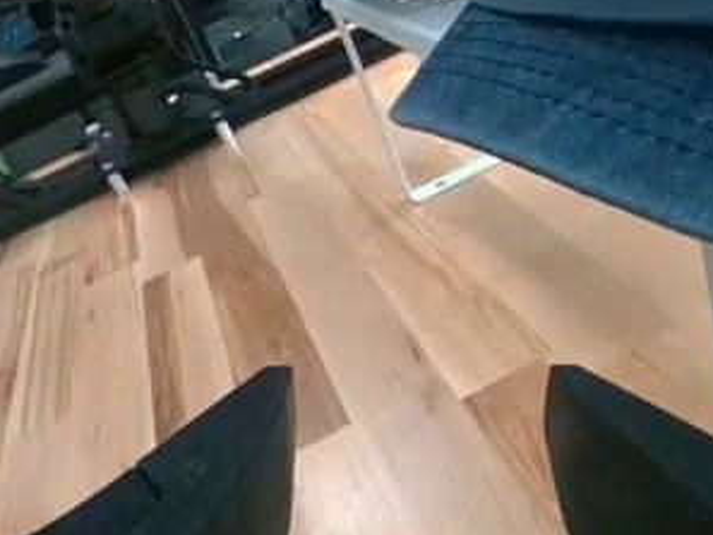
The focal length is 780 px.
Would you say the spot at pixel 303,178 sits under 40 cm away from the camera?
(A) No
(B) Yes
(A)
Guess how far the spot at pixel 73,313 is from the lens.
(A) 224.4 cm
(B) 109.3 cm
(C) 53.2 cm
(C)
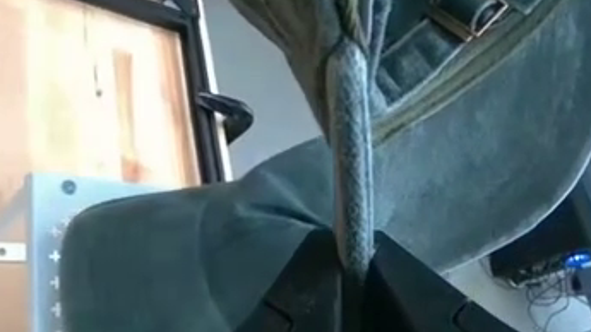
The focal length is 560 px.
Would you say the spot at pixel 578,312 sits under 200 cm away from the camera?
(A) Yes
(B) No
(B)
Guess how far the spot at pixel 136,71 is from the lens.
(A) 41.8 cm
(B) 27.8 cm
(C) 63.1 cm
(C)
